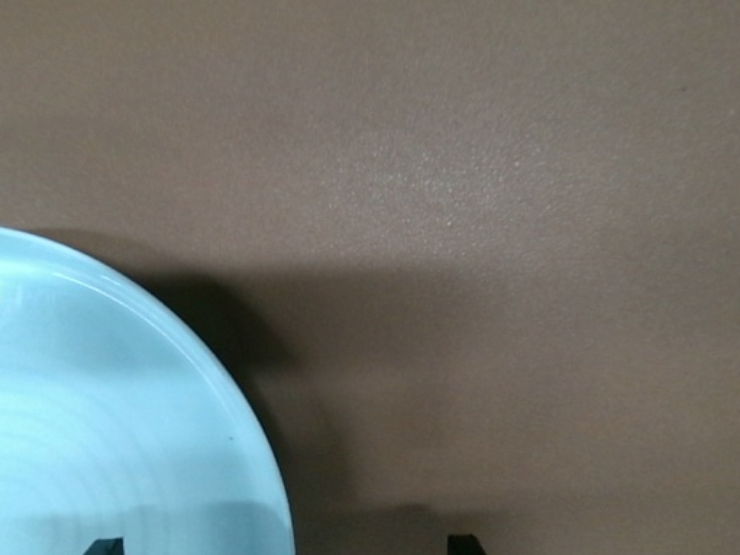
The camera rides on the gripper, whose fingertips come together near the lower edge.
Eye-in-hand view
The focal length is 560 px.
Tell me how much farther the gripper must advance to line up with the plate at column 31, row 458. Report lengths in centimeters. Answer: Roughly 1.2 centimeters
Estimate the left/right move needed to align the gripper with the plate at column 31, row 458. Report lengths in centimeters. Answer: Left: 7.9 centimeters
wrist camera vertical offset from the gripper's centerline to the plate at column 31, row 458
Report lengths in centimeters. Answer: Up: 2.3 centimeters
